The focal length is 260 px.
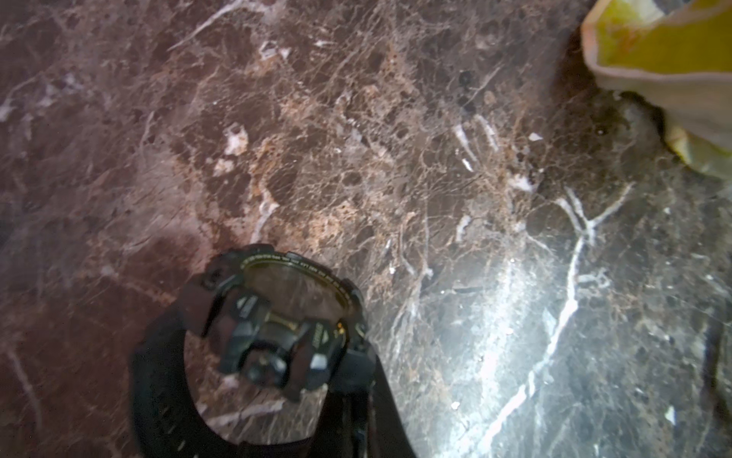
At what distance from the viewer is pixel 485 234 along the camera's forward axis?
148 millimetres

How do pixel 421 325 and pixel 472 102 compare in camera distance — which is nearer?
pixel 421 325

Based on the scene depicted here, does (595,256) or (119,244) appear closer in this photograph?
(119,244)

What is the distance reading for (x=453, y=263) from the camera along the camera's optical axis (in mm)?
143

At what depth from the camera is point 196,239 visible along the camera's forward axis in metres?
0.130

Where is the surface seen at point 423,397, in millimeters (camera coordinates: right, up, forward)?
(33, -84, 131)

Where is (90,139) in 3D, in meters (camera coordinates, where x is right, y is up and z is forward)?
(-0.138, 0.039, 0.132)

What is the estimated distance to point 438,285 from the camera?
14.0 cm

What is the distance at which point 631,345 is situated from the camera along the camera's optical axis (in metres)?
0.147

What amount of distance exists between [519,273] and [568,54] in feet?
0.477

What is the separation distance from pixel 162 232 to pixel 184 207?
15mm

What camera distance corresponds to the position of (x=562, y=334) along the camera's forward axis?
0.143 metres

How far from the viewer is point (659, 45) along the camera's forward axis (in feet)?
0.501

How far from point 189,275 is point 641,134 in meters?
0.286

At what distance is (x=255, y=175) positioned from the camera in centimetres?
13.8

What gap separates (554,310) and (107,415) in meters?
0.228

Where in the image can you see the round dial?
[294,292]

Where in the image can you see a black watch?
(276, 318)
